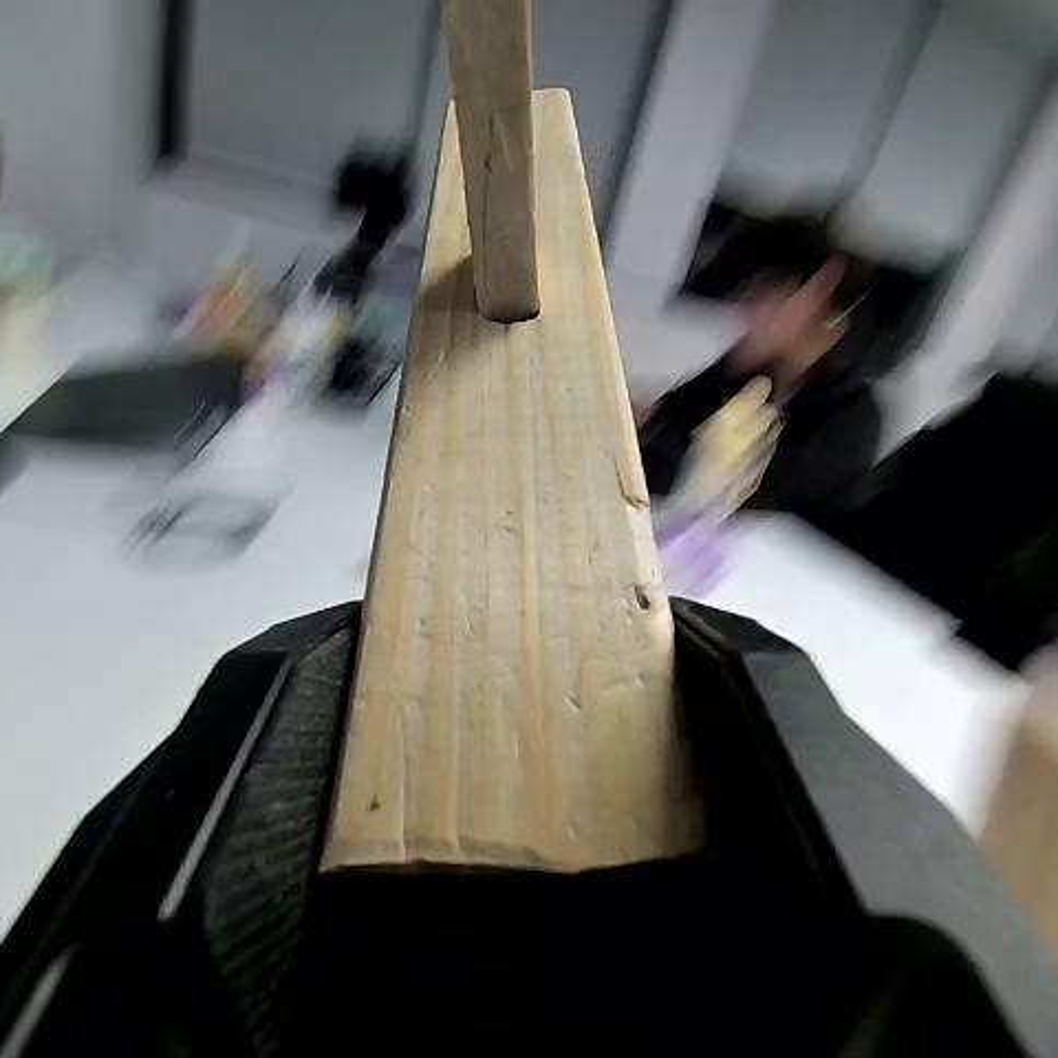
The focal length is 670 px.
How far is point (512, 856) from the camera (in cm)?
6.7
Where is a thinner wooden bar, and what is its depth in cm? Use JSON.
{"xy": [492, 155], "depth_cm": 10.4}
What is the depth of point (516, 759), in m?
0.073
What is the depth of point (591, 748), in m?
0.073
